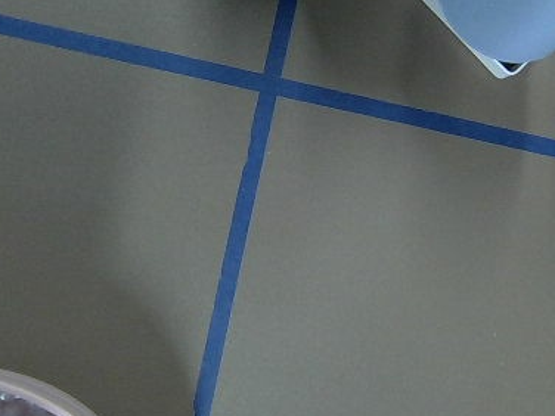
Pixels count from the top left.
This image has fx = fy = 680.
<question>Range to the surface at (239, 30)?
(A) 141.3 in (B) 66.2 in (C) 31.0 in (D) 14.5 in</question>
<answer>(D)</answer>
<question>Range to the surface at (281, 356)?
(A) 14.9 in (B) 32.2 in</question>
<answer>(A)</answer>
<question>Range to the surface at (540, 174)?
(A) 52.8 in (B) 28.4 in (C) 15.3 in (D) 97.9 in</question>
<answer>(C)</answer>
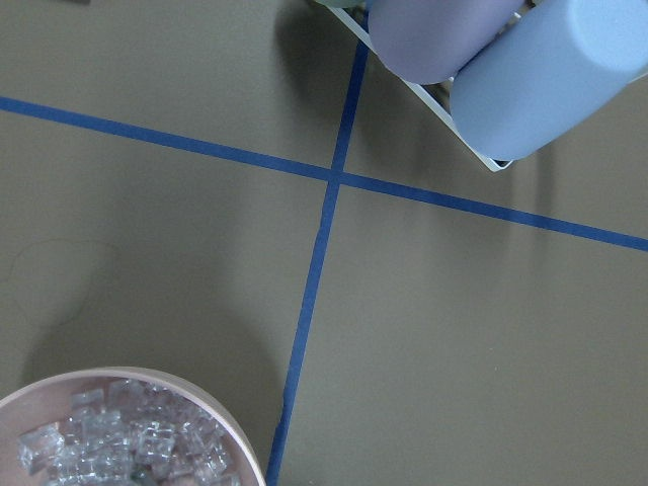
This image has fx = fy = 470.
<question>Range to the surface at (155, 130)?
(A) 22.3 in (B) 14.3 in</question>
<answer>(B)</answer>
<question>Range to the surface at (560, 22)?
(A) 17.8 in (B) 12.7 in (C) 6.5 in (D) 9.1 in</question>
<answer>(D)</answer>
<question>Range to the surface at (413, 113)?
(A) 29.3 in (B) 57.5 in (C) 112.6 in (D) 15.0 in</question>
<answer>(D)</answer>
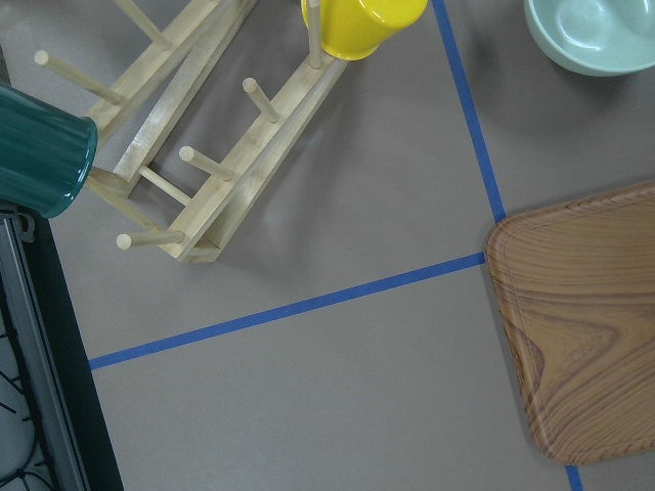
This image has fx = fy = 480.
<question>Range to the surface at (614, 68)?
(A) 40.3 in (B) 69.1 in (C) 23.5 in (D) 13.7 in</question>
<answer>(D)</answer>
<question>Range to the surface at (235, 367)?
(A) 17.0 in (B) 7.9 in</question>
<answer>(A)</answer>
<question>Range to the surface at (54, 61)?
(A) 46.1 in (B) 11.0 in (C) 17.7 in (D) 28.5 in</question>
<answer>(B)</answer>
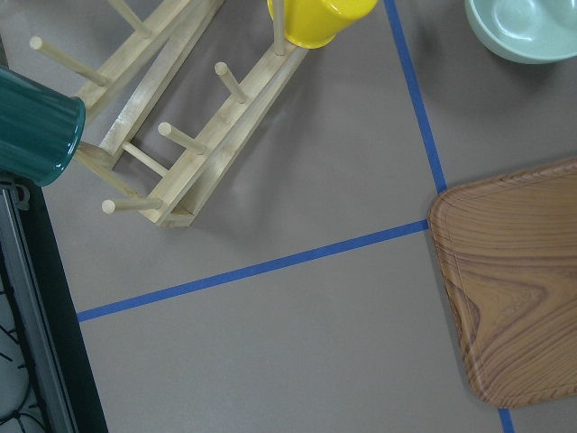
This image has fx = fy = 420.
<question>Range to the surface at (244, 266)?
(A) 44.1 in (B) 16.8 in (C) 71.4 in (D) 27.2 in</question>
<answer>(B)</answer>
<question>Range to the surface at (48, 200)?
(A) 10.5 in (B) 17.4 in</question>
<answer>(B)</answer>
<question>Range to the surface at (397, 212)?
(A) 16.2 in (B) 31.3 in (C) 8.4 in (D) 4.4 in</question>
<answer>(A)</answer>
